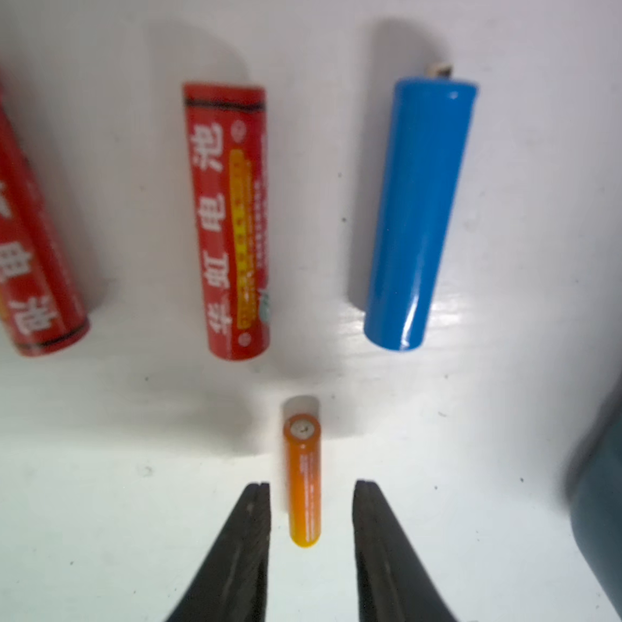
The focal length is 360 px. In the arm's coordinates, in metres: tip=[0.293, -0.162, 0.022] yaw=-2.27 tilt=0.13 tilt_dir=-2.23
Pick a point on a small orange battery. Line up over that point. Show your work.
Small orange battery: at (300, 426)
Spot straight below the gripper: (314, 481)
Error right in the image: about -0.004 m
Error up in the image: about 0.017 m
Image right, in the arm's axes = (cos(yaw), sin(yaw)) = (cos(-2.27), sin(-2.27)) = (-0.644, -0.765)
Image up, in the arm's axes = (-sin(yaw), cos(yaw)) = (0.765, -0.644)
Move = error right * image right + error up * image up = -0.004 * (-0.644, -0.765) + 0.017 * (0.765, -0.644) = (0.016, -0.008) m
Goal = tip + move = (0.293, -0.162) + (0.016, -0.008) = (0.309, -0.170) m
Length of the move = sqrt(0.016^2 + (-0.008)^2) = 0.018 m
Lined up to begin with (within 0.02 m)? 0.018 < 0.02, so yes
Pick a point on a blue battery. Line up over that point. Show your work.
Blue battery: at (433, 103)
Spot straight below the gripper: (314, 481)
Error right in the image: about 0.018 m
Error up in the image: about 0.089 m
Image right, in the arm's axes = (cos(yaw), sin(yaw)) = (cos(-2.27), sin(-2.27)) = (-0.644, -0.765)
Image up, in the arm's axes = (-sin(yaw), cos(yaw)) = (0.765, -0.644)
Move = error right * image right + error up * image up = 0.018 * (-0.644, -0.765) + 0.089 * (0.765, -0.644) = (0.056, -0.071) m
Goal = tip + move = (0.293, -0.162) + (0.056, -0.071) = (0.349, -0.233) m
Length of the move = sqrt(0.056^2 + (-0.071)^2) = 0.090 m
Lined up to begin with (within 0.02 m)? 0.090 >= 0.02, so no
